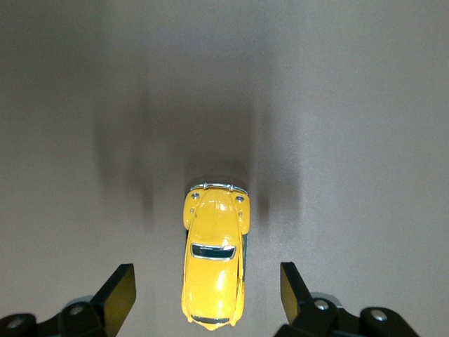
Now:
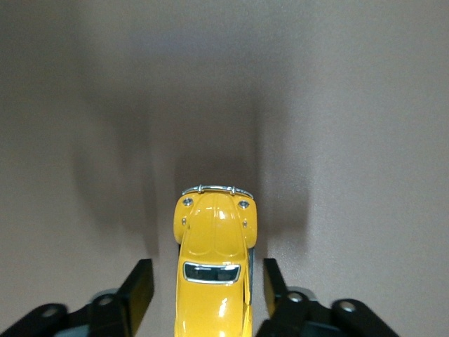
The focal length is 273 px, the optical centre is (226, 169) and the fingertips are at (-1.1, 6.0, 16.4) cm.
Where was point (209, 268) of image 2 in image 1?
[210, 248]
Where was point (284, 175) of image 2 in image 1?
[276, 172]
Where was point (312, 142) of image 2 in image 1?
[301, 145]
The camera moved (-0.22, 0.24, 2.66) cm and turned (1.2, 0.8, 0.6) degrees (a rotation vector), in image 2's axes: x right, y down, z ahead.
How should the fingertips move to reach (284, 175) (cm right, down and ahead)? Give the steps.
In image 1: (276, 172)
Lens distortion: small
Without the rotation = (276, 172) rotated by (-1.2, -0.8, -0.6) degrees = (272, 177)
Disparity in x = 272 - 284 = -12 px
Pixels from centre = 272 - 226 = 46 px
Depth = (focal length * move right - pixels from centre * move ahead) / disparity = (273 * (-0.22) - 46 * 2.66) / (-12) = (-60.06 - 122.36) / (-12) = -182.42 / (-12) = 15.2 cm
Right of the camera = (x - centre x) * depth / focal length = (284 - 226) * 15.2 / 273 = 3.2 cm
Down from the camera = (y - centre y) * depth / focal length = (175 - 169) * 15.2 / 273 = 0.3 cm
Offset = (right, down, depth) - fingertips = (3.2, 0.3, 15.2) - (-1.1, 6.0, 16.4) = (4.3, -5.7, -1.2) cm
Would the fingertips close on that exact spot? no
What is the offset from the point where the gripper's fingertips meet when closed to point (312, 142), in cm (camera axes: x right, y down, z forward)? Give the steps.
In image 1: (301, 145)
Lens distortion: small
Without the rotation = (301, 145) rotated by (-1.2, -0.8, -0.6) degrees = (297, 150)
Disparity in x = 297 - 312 = -15 px
Pixels from centre = 297 - 226 = 71 px
Depth = (focal length * move right - pixels from centre * move ahead) / disparity = (273 * (-0.22) - 71 * 2.66) / (-15) = (-60.06 - 188.86) / (-15) = -248.92 / (-15) = 16.6 cm
Right of the camera = (x - centre x) * depth / focal length = (312 - 226) * 16.6 / 273 = 5.2 cm
Down from the camera = (y - centre y) * depth / focal length = (142 - 169) * 16.6 / 273 = -1.6 cm
Offset = (right, down, depth) - fingertips = (5.2, -1.6, 16.6) - (-1.1, 6.0, 16.4) = (6.3, -7.6, 0.2) cm
Would the fingertips close on that exact spot? no
